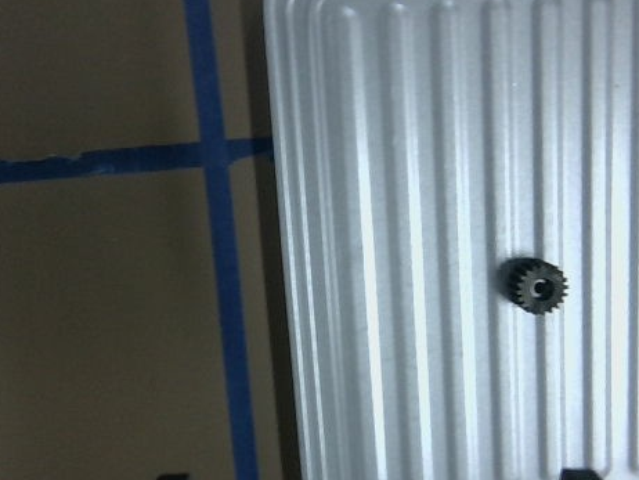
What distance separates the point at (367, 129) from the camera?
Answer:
About 0.257 m.
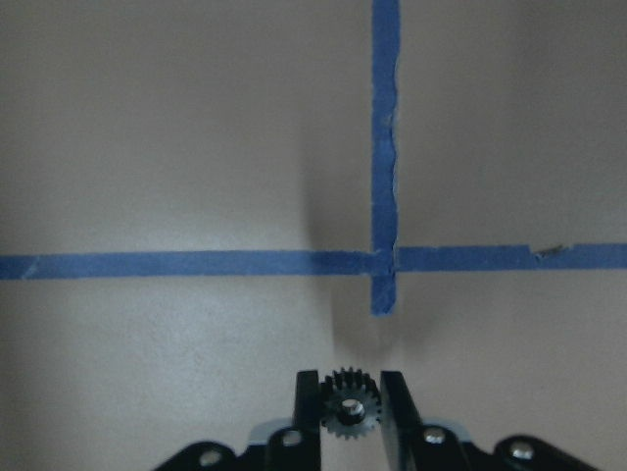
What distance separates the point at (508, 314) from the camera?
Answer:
About 0.178 m.
